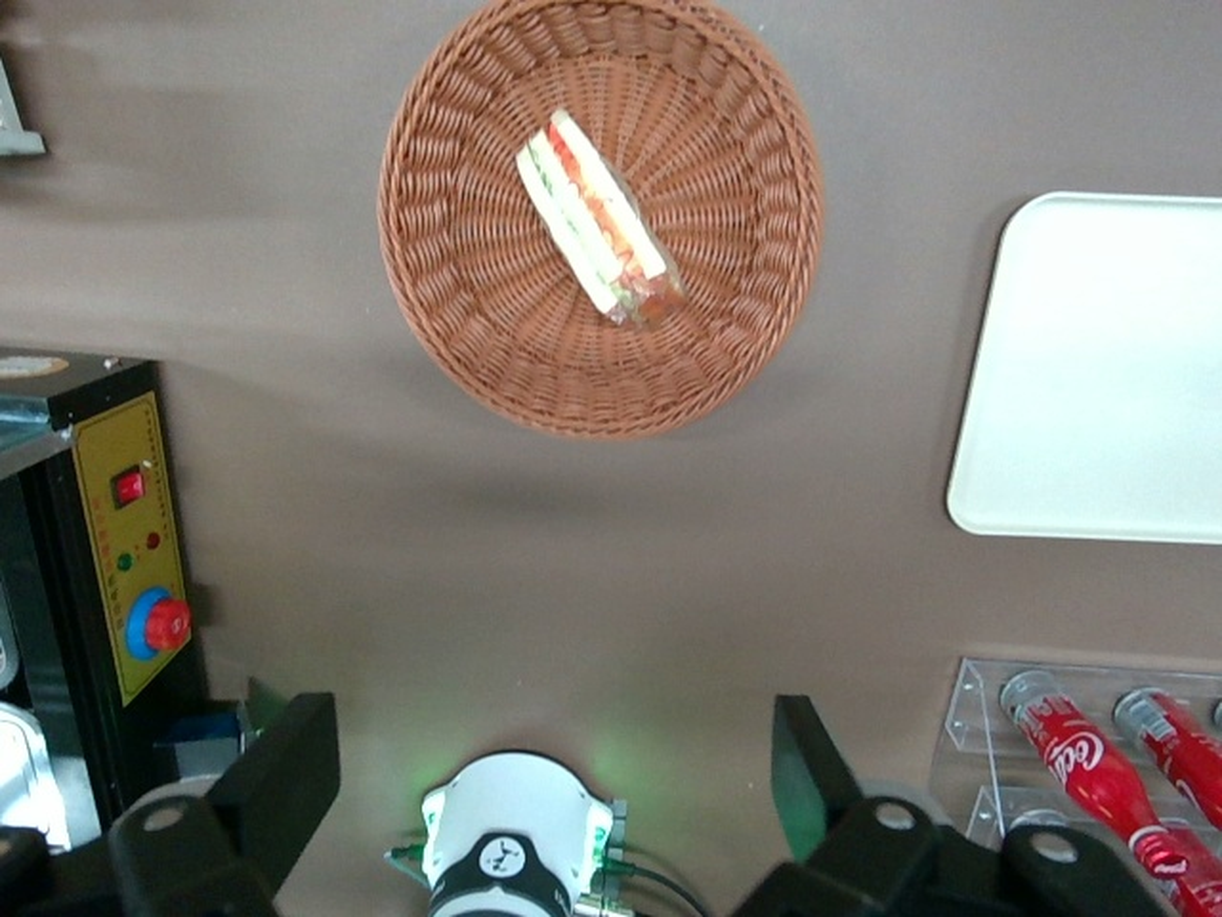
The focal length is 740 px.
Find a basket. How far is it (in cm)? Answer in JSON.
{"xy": [459, 325], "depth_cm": 53.4}
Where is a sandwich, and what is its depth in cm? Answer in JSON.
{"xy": [596, 216], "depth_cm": 44.1}
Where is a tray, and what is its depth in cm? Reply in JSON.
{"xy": [1108, 365], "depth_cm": 56.7}
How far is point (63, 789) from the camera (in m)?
0.554
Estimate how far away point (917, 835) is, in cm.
9.9
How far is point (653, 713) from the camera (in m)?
0.693
